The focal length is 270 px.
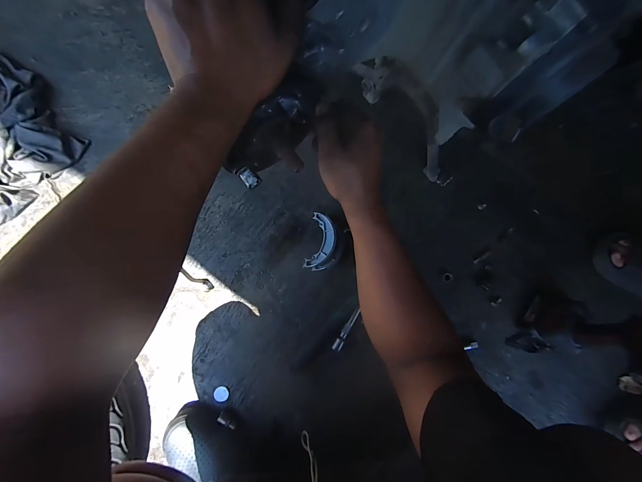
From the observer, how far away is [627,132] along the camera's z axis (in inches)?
29.31

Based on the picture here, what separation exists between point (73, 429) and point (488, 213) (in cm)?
74.3

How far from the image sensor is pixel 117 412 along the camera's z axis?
0.47 m

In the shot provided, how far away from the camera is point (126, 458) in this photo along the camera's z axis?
477 millimetres

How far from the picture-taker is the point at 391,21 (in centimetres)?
36.8

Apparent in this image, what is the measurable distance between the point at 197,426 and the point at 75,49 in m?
0.85

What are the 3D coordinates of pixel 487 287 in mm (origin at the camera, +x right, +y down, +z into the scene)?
(377, 105, 618)

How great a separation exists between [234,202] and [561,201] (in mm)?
766

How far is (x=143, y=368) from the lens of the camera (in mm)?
543

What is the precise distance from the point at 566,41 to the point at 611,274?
63.0 cm

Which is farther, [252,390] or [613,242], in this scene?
[613,242]

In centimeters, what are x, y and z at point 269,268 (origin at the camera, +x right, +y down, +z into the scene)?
(-11.3, 6.0, 59.8)

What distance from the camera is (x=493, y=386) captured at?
620 millimetres

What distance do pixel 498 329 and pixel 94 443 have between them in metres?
0.70

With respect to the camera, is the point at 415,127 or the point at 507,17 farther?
the point at 415,127

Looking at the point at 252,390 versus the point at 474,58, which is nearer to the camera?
the point at 474,58

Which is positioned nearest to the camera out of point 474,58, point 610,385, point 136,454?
point 474,58

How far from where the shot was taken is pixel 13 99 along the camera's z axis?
547 millimetres

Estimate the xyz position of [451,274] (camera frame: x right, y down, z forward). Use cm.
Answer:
(29.2, 7.5, 61.3)

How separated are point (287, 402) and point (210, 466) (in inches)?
6.42

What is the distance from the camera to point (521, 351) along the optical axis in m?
0.61

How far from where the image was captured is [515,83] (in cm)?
33.0

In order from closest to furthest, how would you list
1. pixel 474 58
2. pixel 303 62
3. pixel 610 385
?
pixel 303 62
pixel 474 58
pixel 610 385
